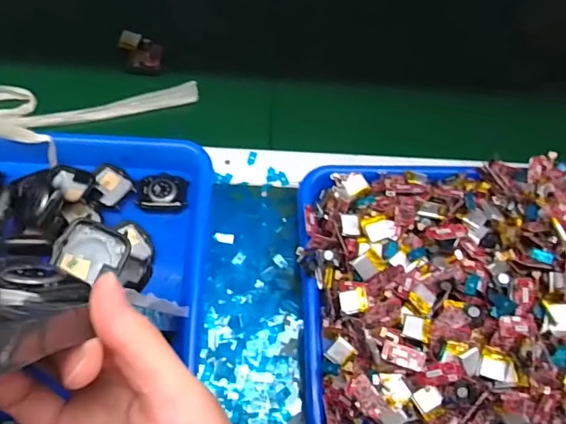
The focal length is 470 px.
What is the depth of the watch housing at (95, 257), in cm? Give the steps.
Opposite edges: (57, 238), (120, 271)
Real size ~ 4.3 cm
Apparent size = sqrt((120 - 57)**2 + (271 - 238)**2) = 71 px
Distance from the camera = focal length * real size / apparent size = 470 * 4.3 / 71 = 28.5 cm
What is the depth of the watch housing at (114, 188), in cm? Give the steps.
Opposite edges: (111, 165), (111, 207)
Real size ~ 3.9 cm
Apparent size = 207 - 165 = 42 px
Distance from the camera = focal length * real size / apparent size = 470 * 3.9 / 42 = 43.6 cm
